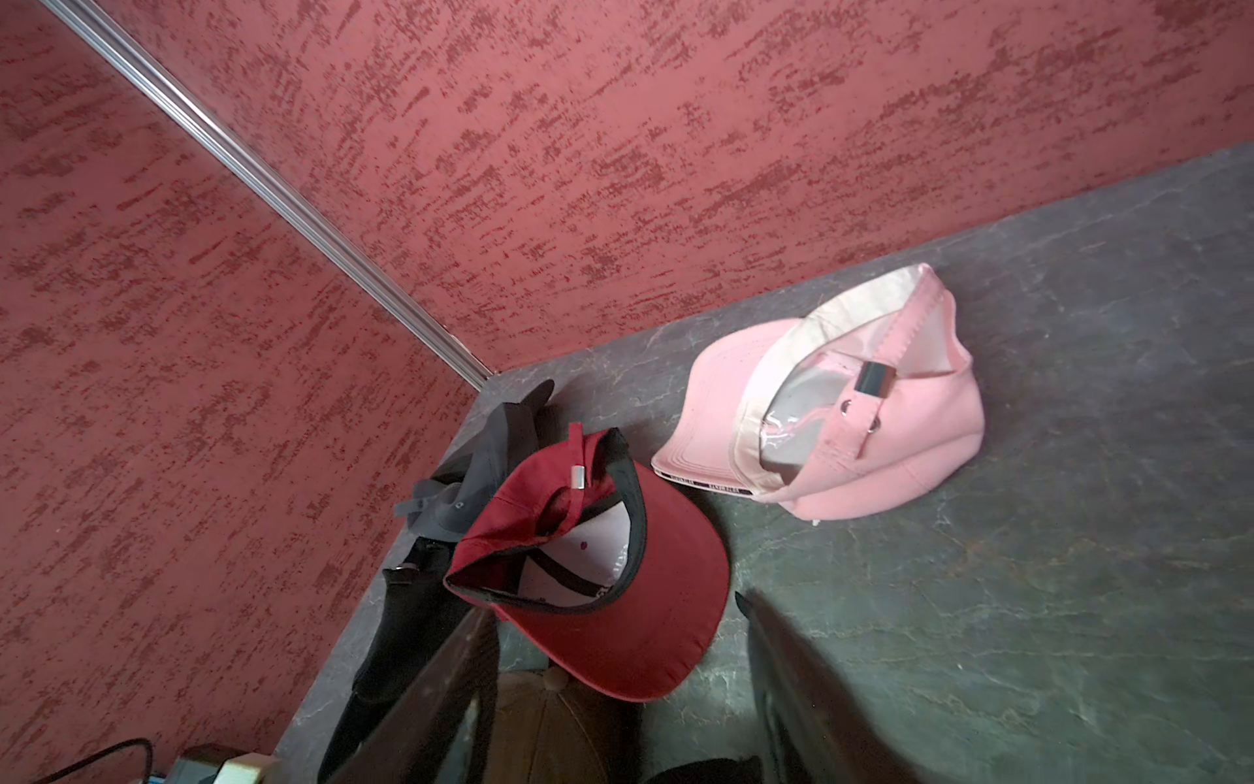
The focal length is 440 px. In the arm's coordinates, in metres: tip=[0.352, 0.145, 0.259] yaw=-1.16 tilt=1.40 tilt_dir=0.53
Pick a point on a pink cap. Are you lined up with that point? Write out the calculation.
Pink cap: pixel (884, 442)
Going straight down, the gripper lands: below the picture
Offset right in the picture: about 0.077 m
Offset up in the picture: about 0.145 m
Picture right, in the arm's axes = (cos(yaw), sin(yaw)) = (cos(-1.16), sin(-1.16)) = (0.399, -0.917)
Picture up, in the arm's axes = (-sin(yaw), cos(yaw)) = (0.917, 0.399)
Move = offset right * picture right + offset up * picture up = 0.077 * (0.399, -0.917) + 0.145 * (0.917, 0.399) = (0.164, -0.013) m
Goal = tip + move = (0.352, 0.145) + (0.164, -0.013) = (0.516, 0.132) m
Length of the move = sqrt(0.164^2 + (-0.013)^2) = 0.165 m
Lined up (within 0.02 m)? 0.165 >= 0.02, so no
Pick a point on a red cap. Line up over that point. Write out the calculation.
Red cap: pixel (610, 598)
Going straight down, the gripper lands: below the picture
Offset right in the picture: about -0.153 m
Offset up in the picture: about 0.140 m
Picture right, in the arm's axes = (cos(yaw), sin(yaw)) = (cos(-1.16), sin(-1.16)) = (0.399, -0.917)
Picture up, in the arm's axes = (-sin(yaw), cos(yaw)) = (0.917, 0.399)
Move = offset right * picture right + offset up * picture up = -0.153 * (0.399, -0.917) + 0.140 * (0.917, 0.399) = (0.067, 0.196) m
Goal = tip + move = (0.352, 0.145) + (0.067, 0.196) = (0.419, 0.341) m
Length of the move = sqrt(0.067^2 + 0.196^2) = 0.207 m
Lined up before moving (within 0.02 m)? 0.207 >= 0.02, so no
